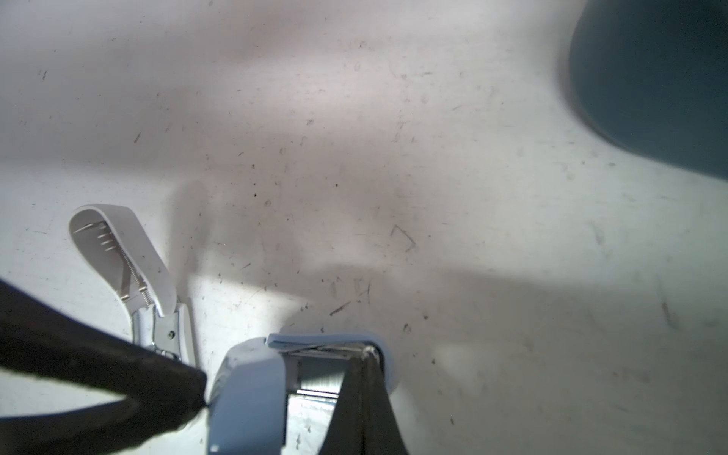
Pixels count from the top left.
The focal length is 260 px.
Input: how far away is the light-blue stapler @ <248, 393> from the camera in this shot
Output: ~6.3 cm
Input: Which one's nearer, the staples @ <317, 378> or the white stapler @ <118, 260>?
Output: The staples
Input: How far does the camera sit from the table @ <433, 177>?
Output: ~11.7 cm
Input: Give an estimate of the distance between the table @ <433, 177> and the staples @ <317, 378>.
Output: ~9.3 cm
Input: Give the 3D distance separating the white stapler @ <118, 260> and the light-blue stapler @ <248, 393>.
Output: ~11.5 cm
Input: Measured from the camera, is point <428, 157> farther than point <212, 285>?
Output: No
